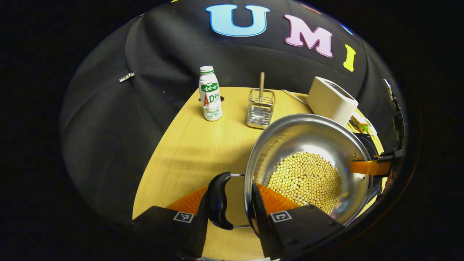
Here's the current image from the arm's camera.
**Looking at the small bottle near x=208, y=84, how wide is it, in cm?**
About 5.7 centimetres

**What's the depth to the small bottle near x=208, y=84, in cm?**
About 29.4 centimetres

